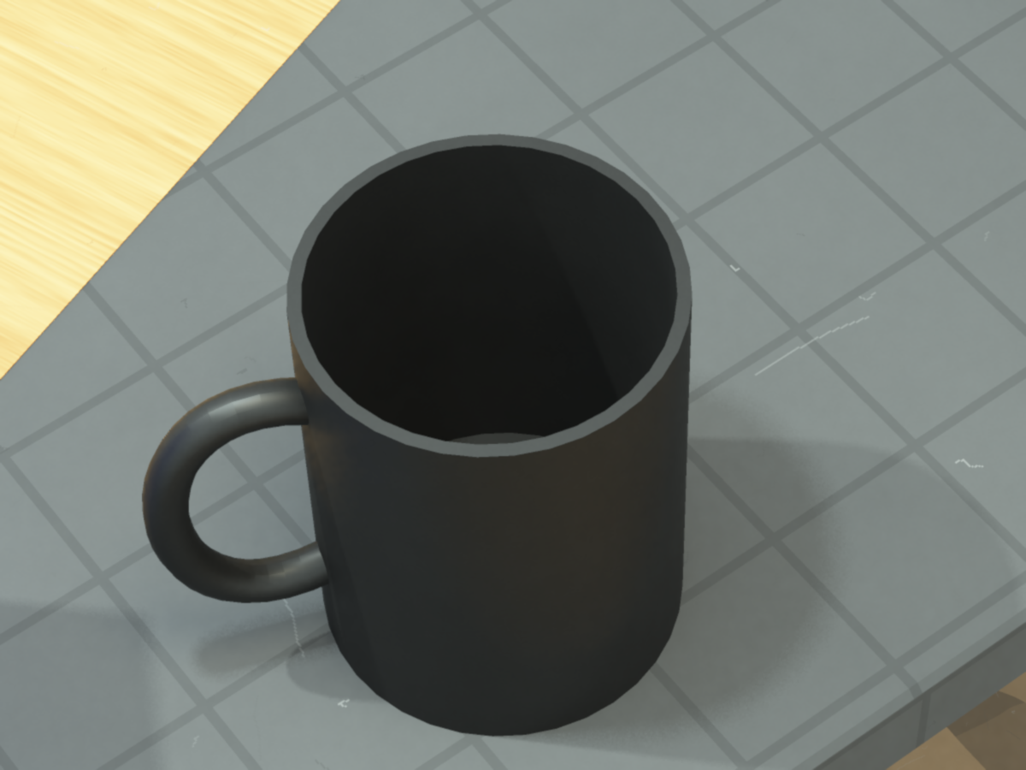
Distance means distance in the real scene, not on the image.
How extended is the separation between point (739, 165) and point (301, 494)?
0.476 ft

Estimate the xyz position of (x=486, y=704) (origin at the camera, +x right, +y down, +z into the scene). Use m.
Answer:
(-0.006, 0.070, 0.746)

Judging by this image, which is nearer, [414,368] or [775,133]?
[414,368]

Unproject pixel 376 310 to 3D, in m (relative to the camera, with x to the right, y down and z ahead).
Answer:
(-0.030, -0.016, 0.745)

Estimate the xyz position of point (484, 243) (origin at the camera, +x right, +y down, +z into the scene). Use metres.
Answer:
(-0.006, -0.031, 0.742)

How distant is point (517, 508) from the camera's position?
2.244ft

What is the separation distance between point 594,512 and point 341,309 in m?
0.08

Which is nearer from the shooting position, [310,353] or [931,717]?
[310,353]

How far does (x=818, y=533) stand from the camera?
0.79 meters

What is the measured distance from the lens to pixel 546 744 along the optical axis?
75.6 cm

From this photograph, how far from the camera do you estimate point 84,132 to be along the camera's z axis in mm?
863

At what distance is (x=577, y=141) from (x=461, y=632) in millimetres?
179

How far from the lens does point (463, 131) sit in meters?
0.86

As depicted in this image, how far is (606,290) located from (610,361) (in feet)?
0.08

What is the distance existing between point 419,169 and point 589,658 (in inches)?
4.47

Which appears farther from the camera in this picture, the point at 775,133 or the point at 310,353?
the point at 775,133

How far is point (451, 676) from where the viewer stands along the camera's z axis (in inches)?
29.10

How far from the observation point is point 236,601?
747 mm

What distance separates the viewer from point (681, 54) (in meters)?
0.88

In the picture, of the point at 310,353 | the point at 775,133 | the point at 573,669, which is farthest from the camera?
the point at 775,133

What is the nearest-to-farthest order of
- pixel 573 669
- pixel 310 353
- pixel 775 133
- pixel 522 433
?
pixel 310 353
pixel 573 669
pixel 522 433
pixel 775 133

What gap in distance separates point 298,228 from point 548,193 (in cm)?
13.3

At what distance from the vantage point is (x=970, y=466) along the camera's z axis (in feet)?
2.62
